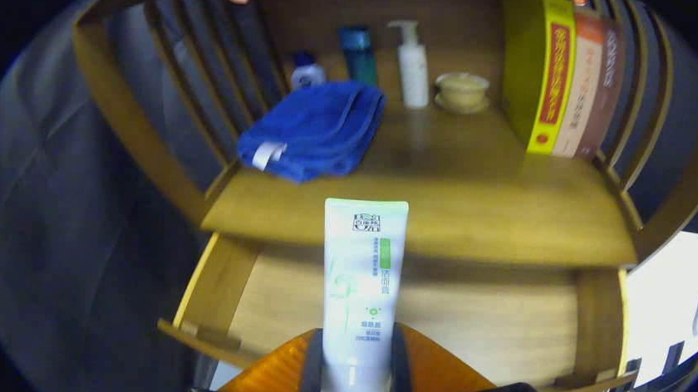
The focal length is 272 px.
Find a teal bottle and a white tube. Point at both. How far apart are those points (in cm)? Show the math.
Teal bottle: pixel (359, 53), depth ≈ 42.1 cm
White tube: pixel (363, 290), depth ≈ 11.6 cm
Gap in the image plane ≈ 40.8 cm
Depth gap = 42.1 − 11.6 = 30.5 cm
Distance = √(gap in the image plane² + depth gap²) = √(40.8² + 30.5²) = 50.9 cm
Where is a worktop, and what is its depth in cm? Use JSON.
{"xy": [467, 197], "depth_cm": 34.2}
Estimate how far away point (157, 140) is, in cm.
25.9
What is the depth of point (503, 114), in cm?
45.1
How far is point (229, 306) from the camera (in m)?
0.430
